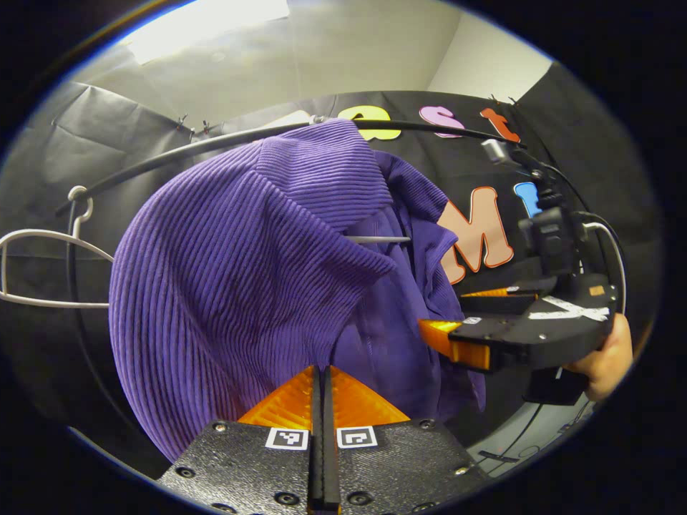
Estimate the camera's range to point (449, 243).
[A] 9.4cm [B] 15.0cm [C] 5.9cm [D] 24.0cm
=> D
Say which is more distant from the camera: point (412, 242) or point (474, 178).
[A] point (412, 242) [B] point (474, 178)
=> B
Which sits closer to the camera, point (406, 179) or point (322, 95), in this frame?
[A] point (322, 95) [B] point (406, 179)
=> B
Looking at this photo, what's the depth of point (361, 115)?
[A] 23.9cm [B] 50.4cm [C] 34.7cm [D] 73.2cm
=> D
